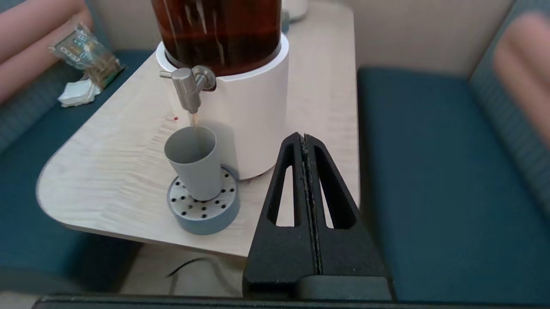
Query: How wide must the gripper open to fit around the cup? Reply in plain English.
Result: Around 6.8 cm across.
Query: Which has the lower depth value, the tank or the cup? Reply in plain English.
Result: That would be the tank.
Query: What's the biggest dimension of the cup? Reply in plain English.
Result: Maybe 12.3 cm.
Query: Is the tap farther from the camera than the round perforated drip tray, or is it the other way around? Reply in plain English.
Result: The round perforated drip tray lies farther out.
